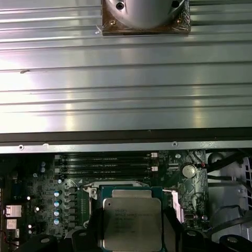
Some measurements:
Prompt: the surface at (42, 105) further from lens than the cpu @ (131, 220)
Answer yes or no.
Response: yes

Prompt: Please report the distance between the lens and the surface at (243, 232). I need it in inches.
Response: 10in

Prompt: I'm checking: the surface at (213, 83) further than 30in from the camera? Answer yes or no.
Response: no

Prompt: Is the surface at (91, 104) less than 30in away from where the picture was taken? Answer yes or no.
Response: yes

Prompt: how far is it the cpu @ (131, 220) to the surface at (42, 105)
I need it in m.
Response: 0.29m

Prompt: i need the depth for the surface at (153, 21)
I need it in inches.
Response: 14in

